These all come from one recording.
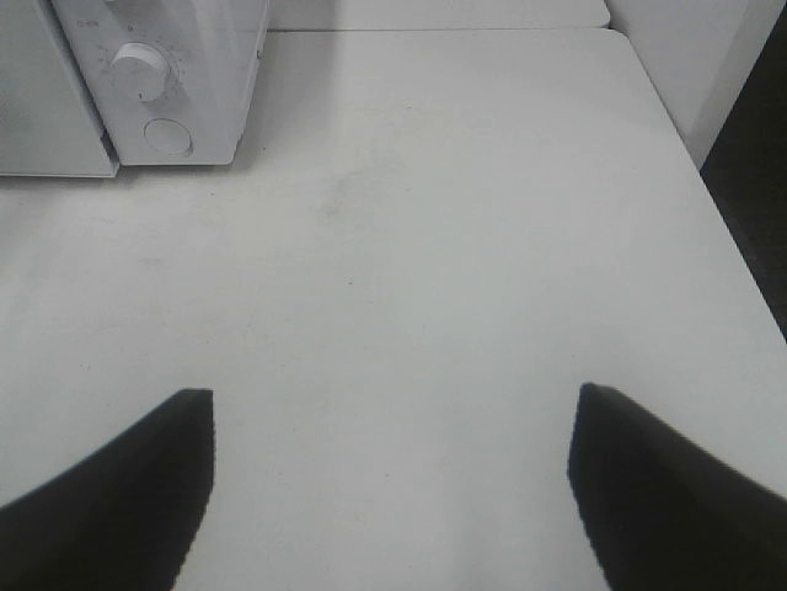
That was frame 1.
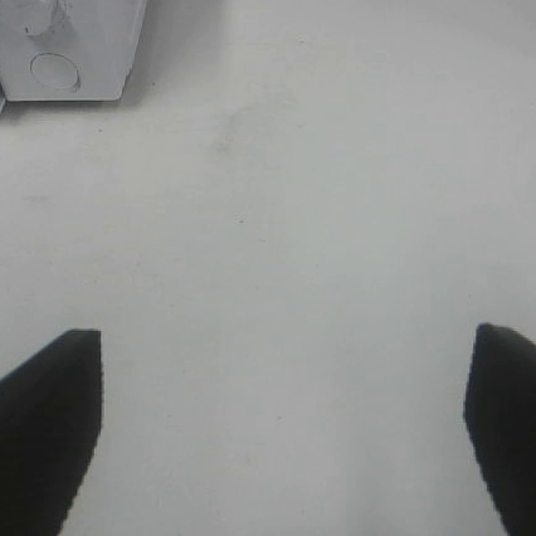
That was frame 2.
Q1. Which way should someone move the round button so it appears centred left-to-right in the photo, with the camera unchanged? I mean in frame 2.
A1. Right.

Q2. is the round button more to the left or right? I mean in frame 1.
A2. Left.

